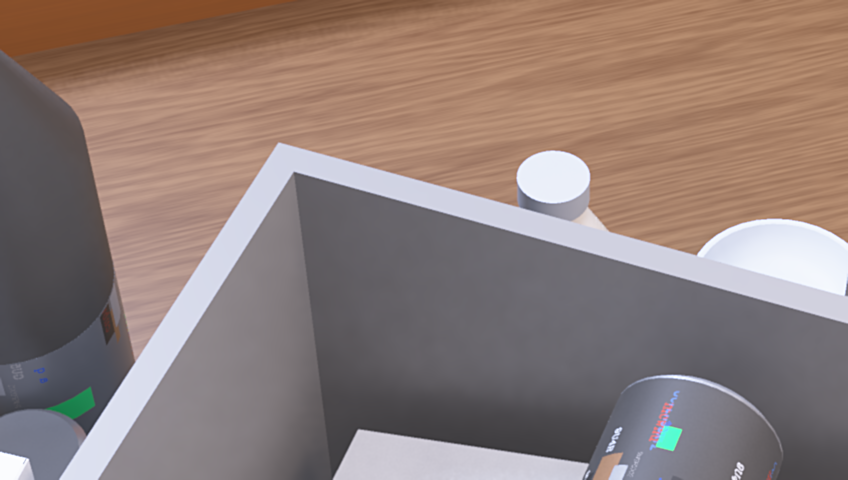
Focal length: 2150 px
* **point (207,29) depth (from camera):** 124.3 centimetres
* **point (825,284) depth (from camera):** 108.3 centimetres
* **point (292,69) depth (from camera):** 121.6 centimetres
* **point (133,267) depth (from camera):** 111.8 centimetres
